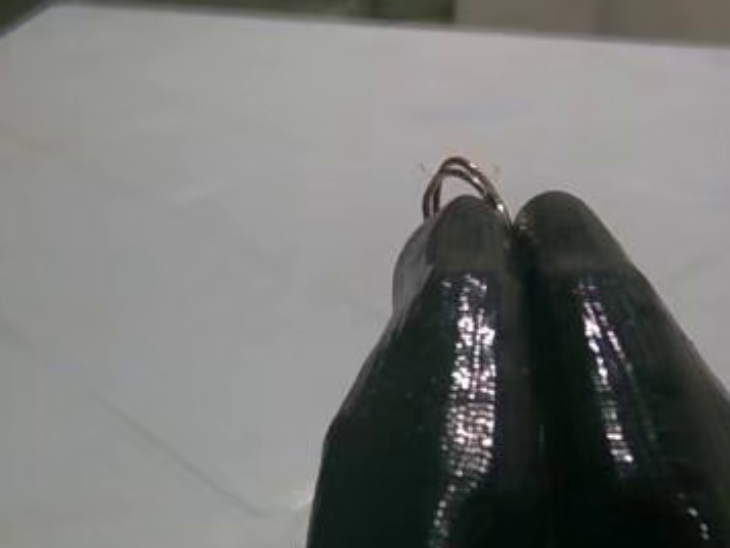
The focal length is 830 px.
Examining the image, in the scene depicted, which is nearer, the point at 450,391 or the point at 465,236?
the point at 450,391

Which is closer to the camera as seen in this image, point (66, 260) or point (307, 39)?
point (66, 260)

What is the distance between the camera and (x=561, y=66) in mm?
813

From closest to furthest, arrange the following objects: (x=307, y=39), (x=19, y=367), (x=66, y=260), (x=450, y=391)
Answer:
1. (x=450, y=391)
2. (x=19, y=367)
3. (x=66, y=260)
4. (x=307, y=39)

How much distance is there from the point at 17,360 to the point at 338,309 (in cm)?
12.6

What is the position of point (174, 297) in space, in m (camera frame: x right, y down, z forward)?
(-0.082, 0.010, 0.374)

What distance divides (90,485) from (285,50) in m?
0.628

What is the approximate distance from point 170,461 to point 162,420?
22 mm

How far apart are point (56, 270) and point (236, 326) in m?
0.096

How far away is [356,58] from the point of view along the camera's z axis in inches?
32.31

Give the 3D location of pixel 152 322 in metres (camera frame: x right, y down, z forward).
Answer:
(-0.088, 0.019, 0.357)

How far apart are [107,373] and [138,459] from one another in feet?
0.169

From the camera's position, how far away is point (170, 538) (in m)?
0.258

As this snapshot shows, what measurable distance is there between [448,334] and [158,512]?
0.220 metres

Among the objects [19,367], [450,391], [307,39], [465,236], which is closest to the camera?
[450,391]

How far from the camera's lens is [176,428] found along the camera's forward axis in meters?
0.299

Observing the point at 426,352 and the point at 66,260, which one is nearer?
the point at 426,352

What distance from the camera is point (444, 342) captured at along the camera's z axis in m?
0.068

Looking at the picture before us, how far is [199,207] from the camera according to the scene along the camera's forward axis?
0.452 metres

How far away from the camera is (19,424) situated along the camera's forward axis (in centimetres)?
30.0

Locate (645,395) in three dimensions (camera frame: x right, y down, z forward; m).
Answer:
(0.022, 0.009, 0.064)

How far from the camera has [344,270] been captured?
39.7 centimetres

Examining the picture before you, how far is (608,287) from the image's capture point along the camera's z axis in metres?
0.073
